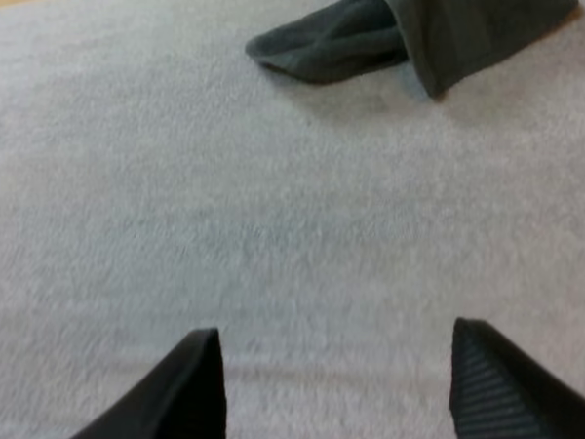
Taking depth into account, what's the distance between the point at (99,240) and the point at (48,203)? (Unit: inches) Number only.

3.1

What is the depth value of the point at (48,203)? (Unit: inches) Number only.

21.7

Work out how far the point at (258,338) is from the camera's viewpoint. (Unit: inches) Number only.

16.7

